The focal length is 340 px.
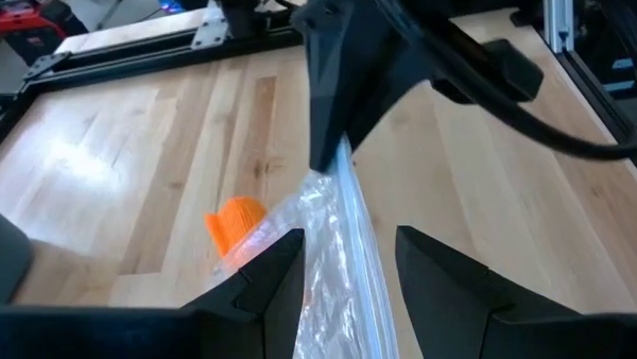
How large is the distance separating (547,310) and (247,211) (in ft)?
0.785

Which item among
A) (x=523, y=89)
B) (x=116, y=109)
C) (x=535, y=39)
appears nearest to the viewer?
(x=523, y=89)

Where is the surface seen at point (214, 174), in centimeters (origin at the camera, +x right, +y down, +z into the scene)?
(-11.1, -0.5, 36.8)

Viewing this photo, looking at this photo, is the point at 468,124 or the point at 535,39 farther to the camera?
the point at 535,39

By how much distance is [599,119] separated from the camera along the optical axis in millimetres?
316

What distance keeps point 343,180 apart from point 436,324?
0.295ft

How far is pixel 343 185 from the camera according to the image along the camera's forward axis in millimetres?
159

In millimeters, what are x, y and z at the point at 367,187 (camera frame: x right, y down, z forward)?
(45, 7, 320)

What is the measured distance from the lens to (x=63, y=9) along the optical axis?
220.8 centimetres

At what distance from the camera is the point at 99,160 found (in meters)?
0.419

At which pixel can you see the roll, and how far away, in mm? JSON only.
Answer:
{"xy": [234, 224], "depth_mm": 270}

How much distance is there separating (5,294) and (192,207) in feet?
0.594

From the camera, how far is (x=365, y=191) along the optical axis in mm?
318

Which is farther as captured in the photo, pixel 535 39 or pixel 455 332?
pixel 535 39

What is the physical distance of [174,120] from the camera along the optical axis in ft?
1.443

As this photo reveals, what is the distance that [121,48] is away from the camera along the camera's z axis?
555 millimetres

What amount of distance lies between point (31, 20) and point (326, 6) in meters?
2.836

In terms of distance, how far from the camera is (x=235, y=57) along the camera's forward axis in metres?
0.505
